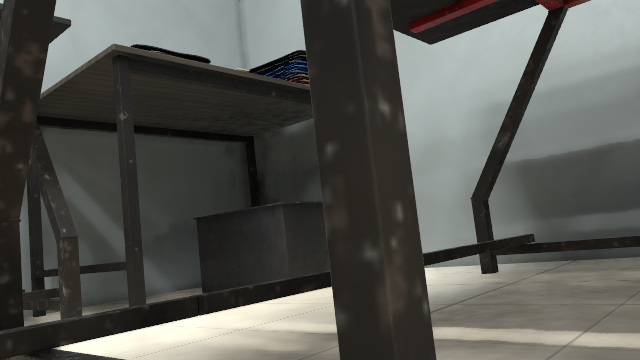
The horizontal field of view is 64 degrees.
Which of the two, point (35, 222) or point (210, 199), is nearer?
point (35, 222)

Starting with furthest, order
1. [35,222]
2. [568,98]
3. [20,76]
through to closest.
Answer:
[35,222] → [568,98] → [20,76]

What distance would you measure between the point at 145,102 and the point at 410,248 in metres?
1.85

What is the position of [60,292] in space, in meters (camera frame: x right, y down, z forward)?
(-0.665, 0.288, 1.323)

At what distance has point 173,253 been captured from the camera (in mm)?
2358

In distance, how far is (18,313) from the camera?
61.5cm

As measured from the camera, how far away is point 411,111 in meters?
2.15

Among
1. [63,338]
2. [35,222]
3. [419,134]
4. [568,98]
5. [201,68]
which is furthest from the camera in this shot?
[419,134]

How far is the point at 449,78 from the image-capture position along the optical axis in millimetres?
2039

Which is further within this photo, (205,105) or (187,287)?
(187,287)

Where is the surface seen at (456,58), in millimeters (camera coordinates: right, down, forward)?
(534, -475, 2020)

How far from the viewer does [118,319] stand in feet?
1.90

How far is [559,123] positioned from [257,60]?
1620 mm

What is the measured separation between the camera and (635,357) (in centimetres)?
56.3

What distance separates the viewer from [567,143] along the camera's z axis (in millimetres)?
1745

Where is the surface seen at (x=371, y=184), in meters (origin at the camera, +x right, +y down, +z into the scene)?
(0.023, 0.002, 0.235)

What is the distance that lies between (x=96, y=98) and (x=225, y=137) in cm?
83.5

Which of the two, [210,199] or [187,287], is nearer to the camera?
[187,287]

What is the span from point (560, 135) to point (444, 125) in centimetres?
44.1

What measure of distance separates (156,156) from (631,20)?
192.7 cm

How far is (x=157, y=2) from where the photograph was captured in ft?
8.23

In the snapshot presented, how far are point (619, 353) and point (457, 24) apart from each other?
1.24 metres

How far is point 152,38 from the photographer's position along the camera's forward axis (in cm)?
245.5
